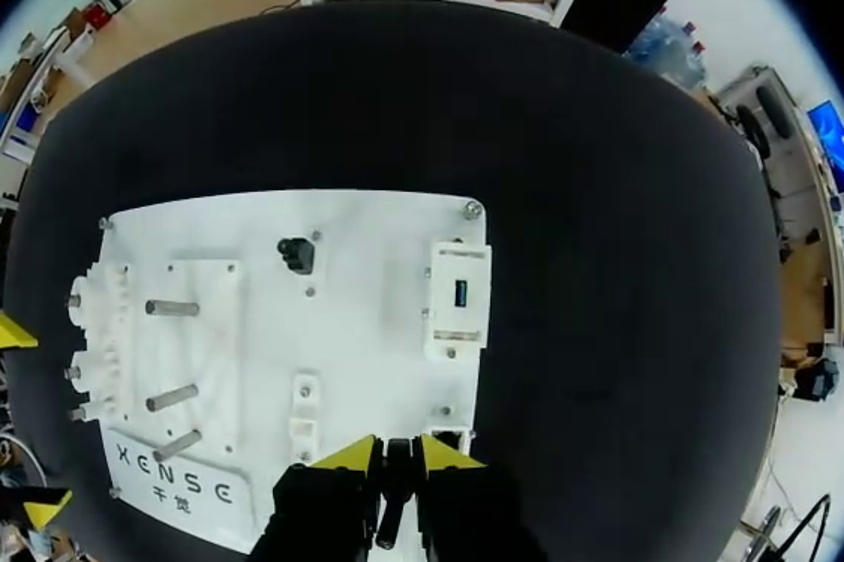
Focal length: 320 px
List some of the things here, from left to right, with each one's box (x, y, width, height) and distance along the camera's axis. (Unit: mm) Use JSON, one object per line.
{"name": "white assembly board", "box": [73, 190, 417, 363], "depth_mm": 164}
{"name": "metal peg", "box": [145, 384, 53, 28], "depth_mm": 133}
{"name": "metal peg", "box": [145, 300, 54, 16], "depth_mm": 118}
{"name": "metal peg", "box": [153, 430, 49, 32], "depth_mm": 141}

